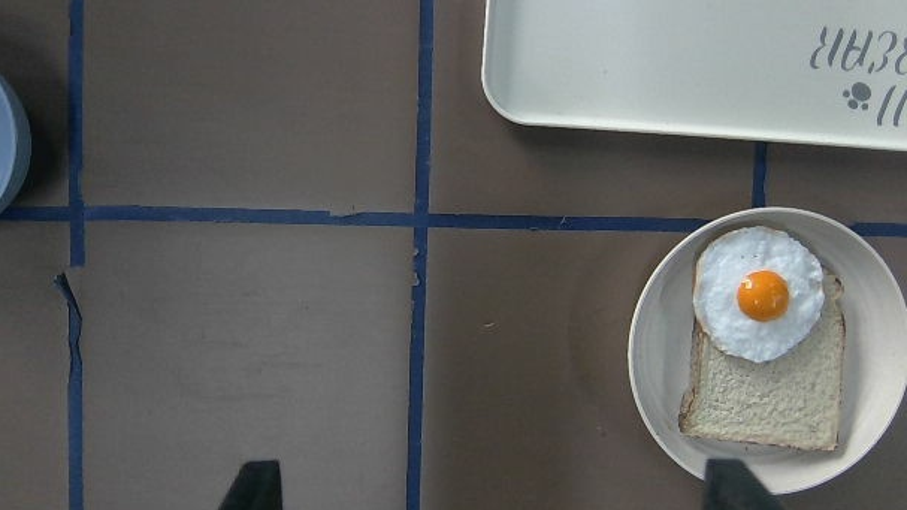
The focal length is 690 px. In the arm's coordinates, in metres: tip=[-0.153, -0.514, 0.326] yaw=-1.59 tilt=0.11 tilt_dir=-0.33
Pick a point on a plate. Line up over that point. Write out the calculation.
Plate: at (871, 302)
Going straight down, the gripper lands at: (439, 307)
Offset right in the picture ≈ 0.298 m
Offset up in the picture ≈ -0.001 m
Picture right, in the arm's axes = (cos(yaw), sin(yaw)) = (cos(-1.59), sin(-1.59)) = (-0.019, -1.000)
Picture up, in the arm's axes = (-sin(yaw), cos(yaw)) = (1.000, -0.019)
Move = offset right · picture right + offset up · picture up = 0.298 · (-0.019, -1.000) + (-0.001) · (1.000, -0.019) = (-0.007, -0.298) m
New position = tip + move = (-0.153, -0.514) + (-0.007, -0.298) = (-0.160, -0.812) m
Distance to move = √((-0.007)² + (-0.298)²) = 0.298 m
Lined up before the move (within 0.02 m)? 0.298 ≥ 0.02, so no
